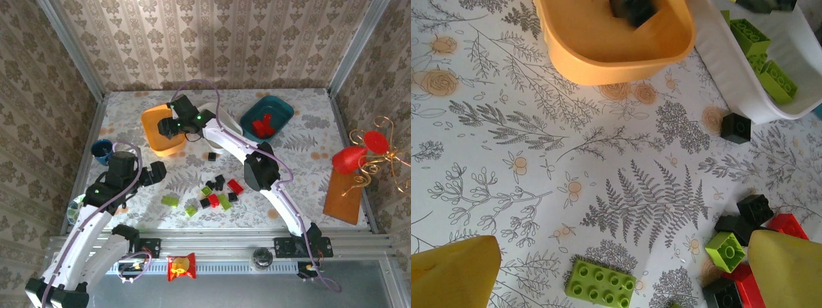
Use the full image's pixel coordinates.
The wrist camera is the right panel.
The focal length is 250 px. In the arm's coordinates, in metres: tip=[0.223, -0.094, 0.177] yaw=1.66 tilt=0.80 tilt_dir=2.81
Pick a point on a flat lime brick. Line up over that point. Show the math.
Flat lime brick: pixel (600, 282)
Where the gripper would land: (557, 231)
Gap right in the image ≈ 0.041 m
Gap up in the image ≈ -0.048 m
Image right, in the arm's axes = (cos(yaw), sin(yaw)) = (cos(1.66), sin(1.66)) = (-0.089, 0.996)
Image up, in the arm's axes = (-sin(yaw), cos(yaw)) = (-0.996, -0.089)
Move = gap right × image right + gap up × image up = 0.041 × (-0.089, 0.996) + (-0.048) × (-0.996, -0.089) = (0.044, 0.045) m
Goal = tip + move = (0.223, -0.094) + (0.044, 0.045) = (0.267, -0.049) m
Length of the move = √(0.044² + 0.045²) = 0.063 m
Lined up to begin with (within 0.02 m)? 0.063 ≥ 0.02, so no
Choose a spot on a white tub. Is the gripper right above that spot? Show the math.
White tub: pixel (732, 77)
Where the gripper would land: (557, 231)
Gap right in the image ≈ 0.203 m
Gap up in the image ≈ 0.186 m
Image right, in the arm's axes = (cos(yaw), sin(yaw)) = (cos(1.66), sin(1.66)) = (-0.089, 0.996)
Image up, in the arm's axes = (-sin(yaw), cos(yaw)) = (-0.996, -0.089)
Move = gap right × image right + gap up × image up = 0.203 × (-0.089, 0.996) + 0.186 × (-0.996, -0.089) = (-0.203, 0.186) m
Goal = tip + move = (0.223, -0.094) + (-0.203, 0.186) = (0.020, 0.092) m
Length of the move = √((-0.203)² + 0.186²) = 0.275 m
Lined up (within 0.02 m)? 0.275 ≥ 0.02, so no
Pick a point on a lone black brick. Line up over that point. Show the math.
Lone black brick: pixel (737, 127)
Where the gripper would land: (557, 231)
Gap right in the image ≈ 0.217 m
Gap up in the image ≈ 0.125 m
Image right, in the arm's axes = (cos(yaw), sin(yaw)) = (cos(1.66), sin(1.66)) = (-0.089, 0.996)
Image up, in the arm's axes = (-sin(yaw), cos(yaw)) = (-0.996, -0.089)
Move = gap right × image right + gap up × image up = 0.217 × (-0.089, 0.996) + 0.125 × (-0.996, -0.089) = (-0.144, 0.205) m
Goal = tip + move = (0.223, -0.094) + (-0.144, 0.205) = (0.079, 0.111) m
Length of the move = √((-0.144)² + 0.205²) = 0.251 m
Lined up to begin with (within 0.02 m)? 0.251 ≥ 0.02, so no
